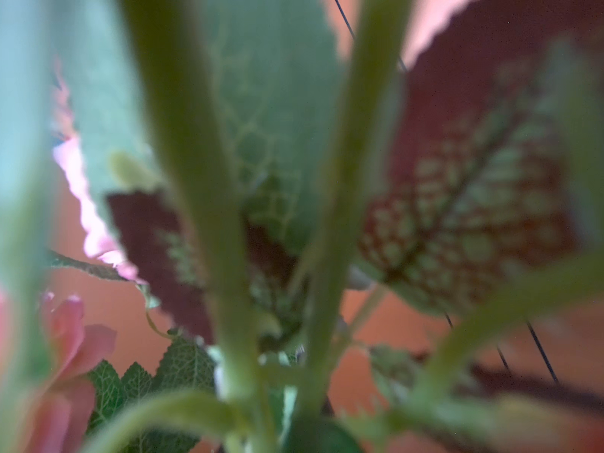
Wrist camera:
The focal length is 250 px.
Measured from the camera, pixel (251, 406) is 7.4 centimetres away.
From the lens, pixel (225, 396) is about 7.4 centimetres away.
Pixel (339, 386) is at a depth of 40.9 centimetres.
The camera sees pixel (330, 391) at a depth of 7.4 centimetres.
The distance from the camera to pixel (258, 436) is 7.4 centimetres.
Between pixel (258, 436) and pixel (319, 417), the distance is 1.8 centimetres.
